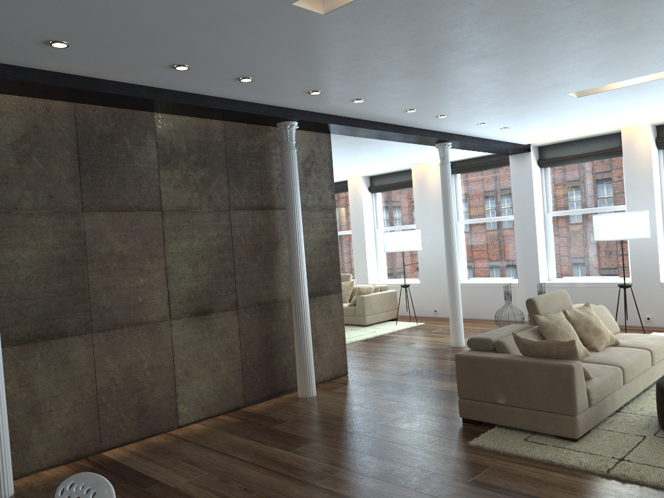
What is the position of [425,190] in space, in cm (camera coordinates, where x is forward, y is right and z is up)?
(1124, 183, 115)

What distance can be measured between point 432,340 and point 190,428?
4583 mm

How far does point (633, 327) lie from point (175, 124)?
7.26 metres

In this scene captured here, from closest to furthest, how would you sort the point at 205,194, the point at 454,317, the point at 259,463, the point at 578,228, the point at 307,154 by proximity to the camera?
the point at 259,463, the point at 205,194, the point at 307,154, the point at 454,317, the point at 578,228

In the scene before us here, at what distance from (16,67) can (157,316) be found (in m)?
2.29

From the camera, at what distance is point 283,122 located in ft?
19.6

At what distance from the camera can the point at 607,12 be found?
385 cm

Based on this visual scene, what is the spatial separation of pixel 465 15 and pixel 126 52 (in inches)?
89.8

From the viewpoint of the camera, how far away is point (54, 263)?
4.56 metres

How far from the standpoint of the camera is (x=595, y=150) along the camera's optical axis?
30.3 feet

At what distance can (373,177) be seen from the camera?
41.0 feet

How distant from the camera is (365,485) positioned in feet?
12.3

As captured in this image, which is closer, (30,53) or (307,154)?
(30,53)

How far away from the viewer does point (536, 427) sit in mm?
4366

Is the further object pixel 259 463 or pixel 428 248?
pixel 428 248

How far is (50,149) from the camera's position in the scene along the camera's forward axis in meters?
4.59

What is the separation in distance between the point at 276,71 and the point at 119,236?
194 centimetres

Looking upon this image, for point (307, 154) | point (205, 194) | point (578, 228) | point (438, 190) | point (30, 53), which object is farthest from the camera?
point (438, 190)

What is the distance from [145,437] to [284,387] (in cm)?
162

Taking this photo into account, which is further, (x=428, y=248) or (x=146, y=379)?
(x=428, y=248)

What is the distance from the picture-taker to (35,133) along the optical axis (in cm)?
451

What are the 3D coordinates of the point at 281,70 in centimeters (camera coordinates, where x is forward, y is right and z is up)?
(458, -40, 142)

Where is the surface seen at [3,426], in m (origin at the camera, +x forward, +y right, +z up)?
(3.99, -2.28, -1.23)
